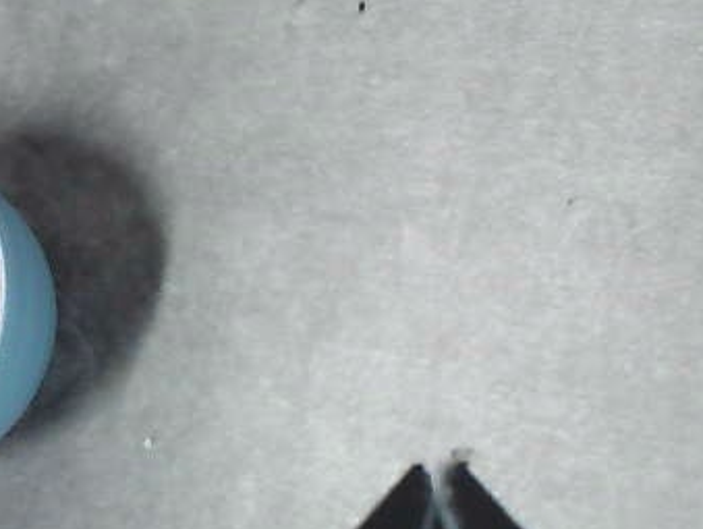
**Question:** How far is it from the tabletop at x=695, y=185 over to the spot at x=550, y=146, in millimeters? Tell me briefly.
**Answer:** Straight line: 48 mm.

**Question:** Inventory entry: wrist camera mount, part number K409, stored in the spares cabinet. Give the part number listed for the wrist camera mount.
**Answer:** The part number listed for the wrist camera mount is K409.

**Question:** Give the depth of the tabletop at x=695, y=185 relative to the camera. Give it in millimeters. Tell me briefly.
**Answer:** Estimated at 283 mm.

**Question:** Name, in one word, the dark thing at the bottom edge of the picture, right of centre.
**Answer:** Gripper

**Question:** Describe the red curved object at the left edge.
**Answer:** It's blue, not red.

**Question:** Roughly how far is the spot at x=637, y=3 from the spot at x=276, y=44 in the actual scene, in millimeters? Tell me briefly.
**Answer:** About 128 mm.

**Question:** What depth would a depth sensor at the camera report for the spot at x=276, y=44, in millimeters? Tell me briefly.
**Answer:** It's about 348 mm away.

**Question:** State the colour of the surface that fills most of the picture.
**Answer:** The surface is light grey.

